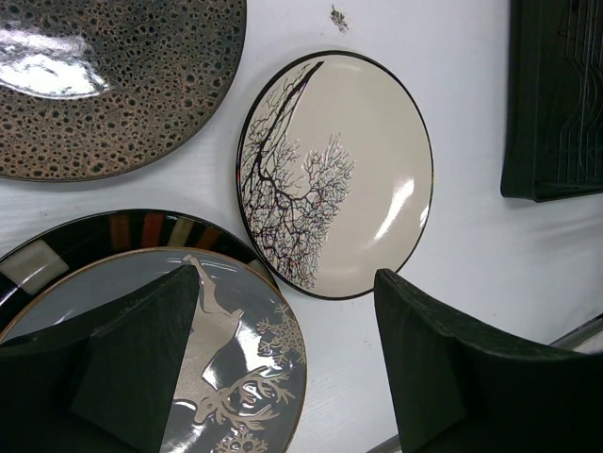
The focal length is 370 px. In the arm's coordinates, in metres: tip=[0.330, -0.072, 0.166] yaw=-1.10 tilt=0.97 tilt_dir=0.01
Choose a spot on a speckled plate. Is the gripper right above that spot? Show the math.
Speckled plate: pixel (109, 84)
Where the gripper would land: (196, 249)
Gap right in the picture ≈ -0.049 m
Gap up in the picture ≈ 0.106 m
Picture right, in the arm's axes = (cos(yaw), sin(yaw)) = (cos(-1.10), sin(-1.10)) = (0.454, -0.891)
Picture up, in the arm's axes = (-sin(yaw), cos(yaw)) = (0.891, 0.454)
Move = gap right · picture right + gap up · picture up = -0.049 · (0.454, -0.891) + 0.106 · (0.891, 0.454) = (0.072, 0.092) m
New position = tip + move = (0.330, -0.072) + (0.072, 0.092) = (0.402, 0.020) m
Length of the move = √(0.072² + 0.092²) = 0.117 m
Lined up (within 0.02 m)? 0.117 ≥ 0.02, so no
